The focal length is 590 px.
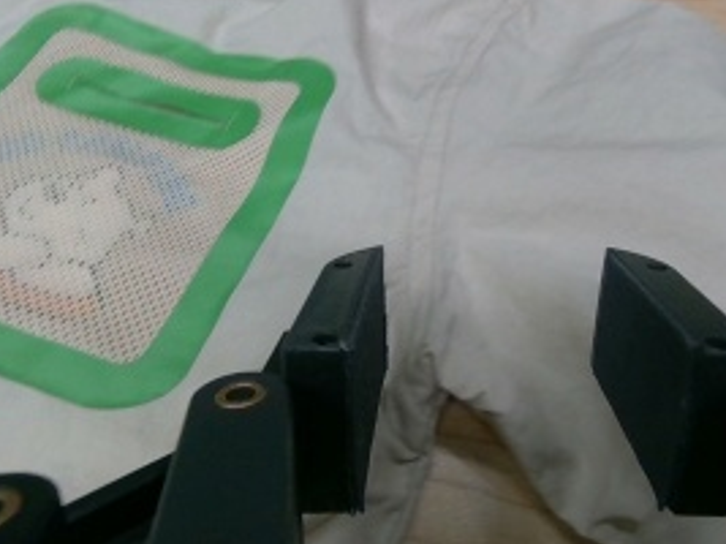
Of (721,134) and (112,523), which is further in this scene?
(721,134)

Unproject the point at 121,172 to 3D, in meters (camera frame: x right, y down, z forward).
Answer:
(-0.056, -0.023, 0.145)

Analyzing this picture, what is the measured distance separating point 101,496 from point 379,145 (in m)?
0.104

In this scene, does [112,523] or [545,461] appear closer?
[112,523]

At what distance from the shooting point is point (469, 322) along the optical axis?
11.9 cm

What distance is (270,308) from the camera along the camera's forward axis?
0.406 ft

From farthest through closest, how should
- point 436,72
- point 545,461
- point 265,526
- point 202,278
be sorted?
1. point 436,72
2. point 202,278
3. point 545,461
4. point 265,526

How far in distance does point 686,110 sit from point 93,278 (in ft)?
0.499

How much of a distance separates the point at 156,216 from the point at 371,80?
0.067 metres

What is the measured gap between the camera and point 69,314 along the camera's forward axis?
0.408ft

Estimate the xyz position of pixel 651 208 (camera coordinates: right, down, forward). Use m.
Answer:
(0.068, -0.015, 0.133)

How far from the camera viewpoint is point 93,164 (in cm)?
14.7

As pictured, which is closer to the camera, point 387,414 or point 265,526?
point 265,526

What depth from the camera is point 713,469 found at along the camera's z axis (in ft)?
0.217

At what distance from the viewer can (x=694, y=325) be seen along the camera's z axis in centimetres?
6.8

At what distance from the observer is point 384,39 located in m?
0.173

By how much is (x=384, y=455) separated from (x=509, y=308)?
0.126ft

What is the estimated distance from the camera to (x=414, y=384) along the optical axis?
0.385 ft

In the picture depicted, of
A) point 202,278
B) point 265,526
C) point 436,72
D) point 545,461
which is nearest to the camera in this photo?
point 265,526

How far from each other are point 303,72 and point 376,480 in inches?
4.34

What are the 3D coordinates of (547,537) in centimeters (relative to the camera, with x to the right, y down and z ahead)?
(3.3, 4.7, 10.1)

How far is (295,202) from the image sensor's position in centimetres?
13.9

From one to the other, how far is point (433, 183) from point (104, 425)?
8.5 cm
